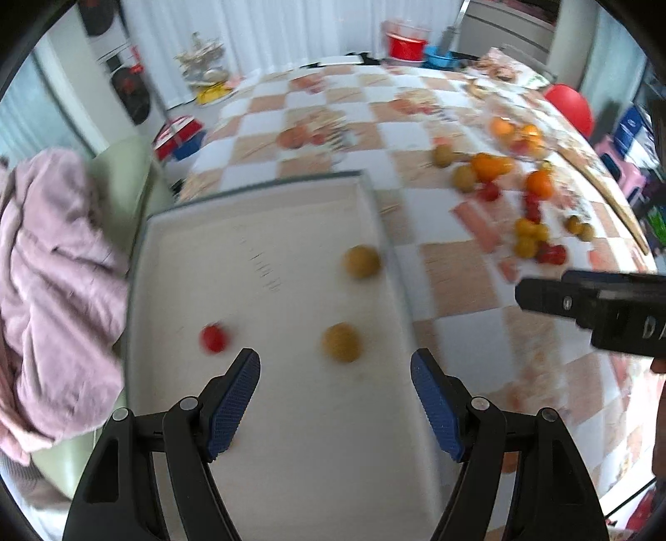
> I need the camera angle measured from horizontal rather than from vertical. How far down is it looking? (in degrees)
About 64°.
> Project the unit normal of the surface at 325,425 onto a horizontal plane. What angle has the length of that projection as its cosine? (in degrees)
About 87°.
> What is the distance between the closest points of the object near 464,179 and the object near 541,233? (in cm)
About 7.5 cm.
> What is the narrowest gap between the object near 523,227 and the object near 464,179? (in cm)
About 5.5 cm.
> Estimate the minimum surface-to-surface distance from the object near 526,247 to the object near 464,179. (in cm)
About 6.9 cm.
